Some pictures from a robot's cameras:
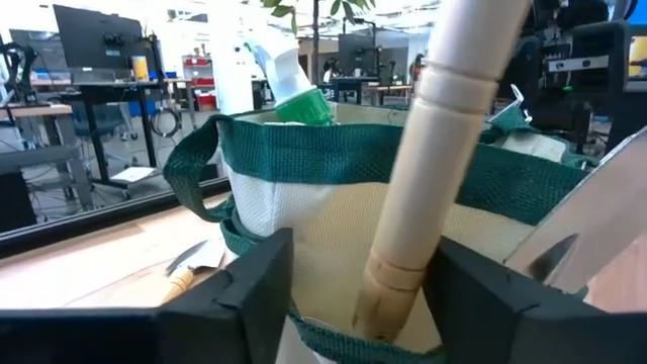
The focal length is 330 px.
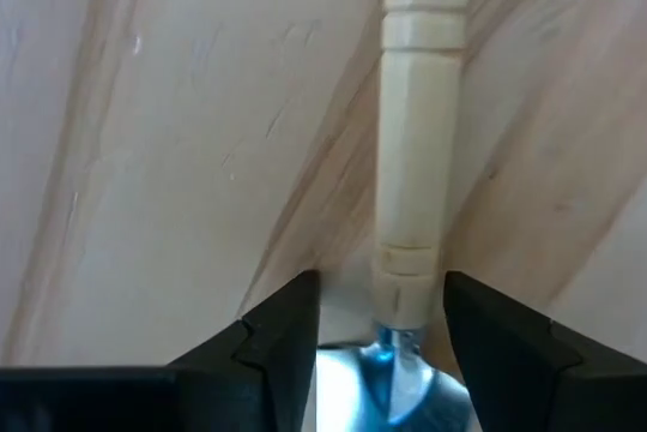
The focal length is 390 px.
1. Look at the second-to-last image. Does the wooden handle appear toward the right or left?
left
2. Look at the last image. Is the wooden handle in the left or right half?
right
